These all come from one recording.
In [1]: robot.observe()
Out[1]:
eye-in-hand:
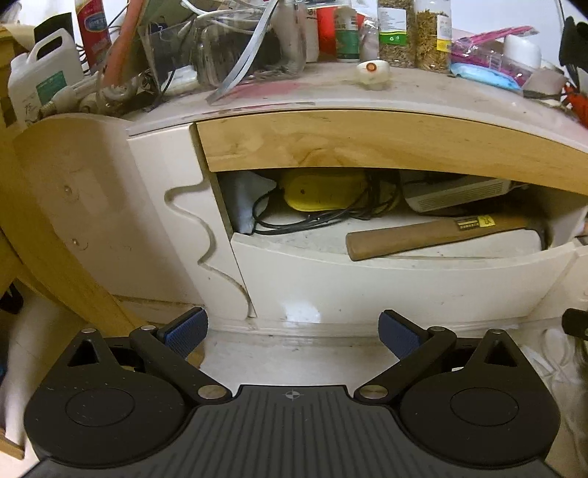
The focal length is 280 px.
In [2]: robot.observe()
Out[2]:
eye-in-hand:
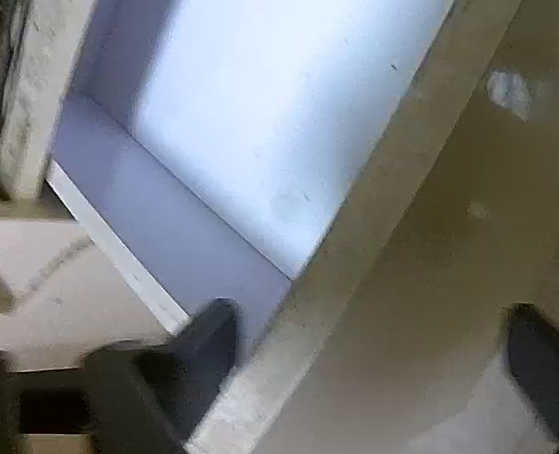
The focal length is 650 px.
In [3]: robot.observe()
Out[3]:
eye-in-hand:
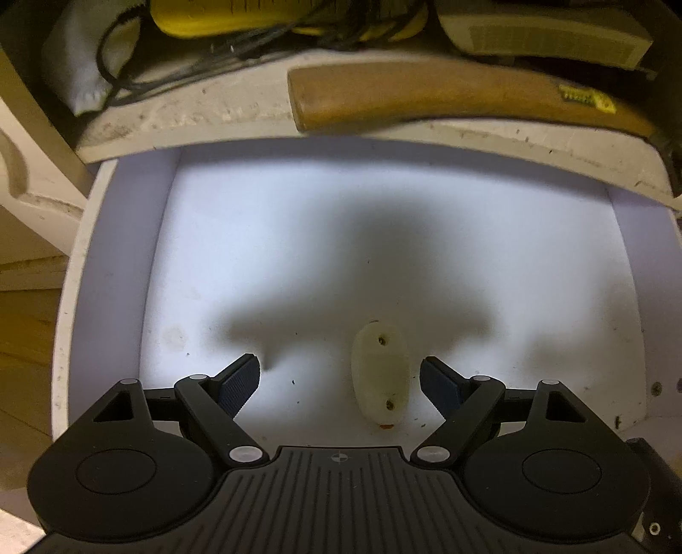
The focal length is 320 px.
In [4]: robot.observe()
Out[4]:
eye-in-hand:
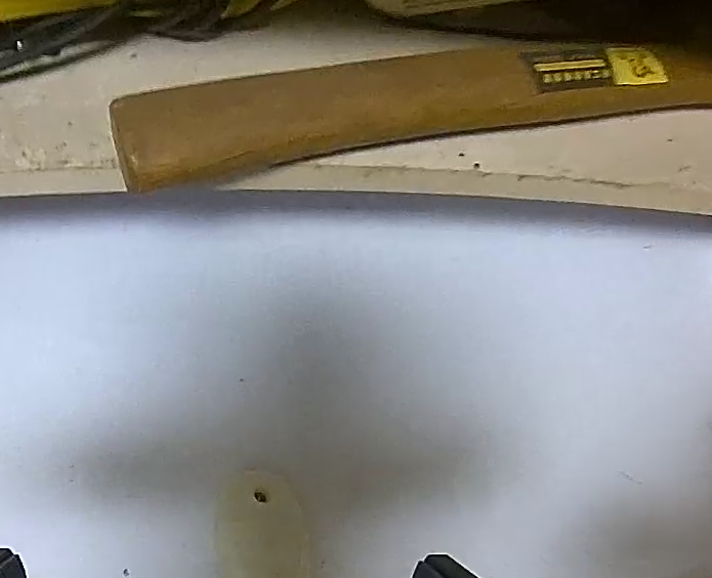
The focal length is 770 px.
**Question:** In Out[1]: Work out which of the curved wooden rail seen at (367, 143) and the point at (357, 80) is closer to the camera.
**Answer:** the curved wooden rail seen at (367, 143)

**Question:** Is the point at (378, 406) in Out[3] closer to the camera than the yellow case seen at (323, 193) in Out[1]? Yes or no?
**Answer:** yes

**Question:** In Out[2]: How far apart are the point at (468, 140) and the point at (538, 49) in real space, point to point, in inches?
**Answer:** 1.0 inches

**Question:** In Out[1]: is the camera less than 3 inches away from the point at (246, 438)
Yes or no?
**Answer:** yes

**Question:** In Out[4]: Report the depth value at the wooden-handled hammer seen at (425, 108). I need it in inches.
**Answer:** 9.2 inches

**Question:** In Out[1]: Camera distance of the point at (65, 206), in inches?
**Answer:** 12.2 inches

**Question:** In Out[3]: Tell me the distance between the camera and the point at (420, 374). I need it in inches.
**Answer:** 5.6 inches

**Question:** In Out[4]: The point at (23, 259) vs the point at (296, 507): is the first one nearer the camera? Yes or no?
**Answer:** no

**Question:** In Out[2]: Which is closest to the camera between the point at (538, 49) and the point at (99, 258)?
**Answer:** the point at (538, 49)

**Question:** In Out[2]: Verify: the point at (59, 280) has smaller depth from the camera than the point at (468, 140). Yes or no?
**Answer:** no

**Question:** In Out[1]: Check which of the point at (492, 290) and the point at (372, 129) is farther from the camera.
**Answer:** the point at (492, 290)

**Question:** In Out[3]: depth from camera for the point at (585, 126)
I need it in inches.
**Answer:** 5.4 inches

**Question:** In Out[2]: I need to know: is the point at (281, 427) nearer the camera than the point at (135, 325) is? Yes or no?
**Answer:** yes

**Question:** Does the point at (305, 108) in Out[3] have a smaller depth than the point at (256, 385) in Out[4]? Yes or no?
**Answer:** yes

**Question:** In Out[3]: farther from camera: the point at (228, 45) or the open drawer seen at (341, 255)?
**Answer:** the open drawer seen at (341, 255)

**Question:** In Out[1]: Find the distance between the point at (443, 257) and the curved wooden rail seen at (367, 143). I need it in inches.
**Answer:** 7.0 inches

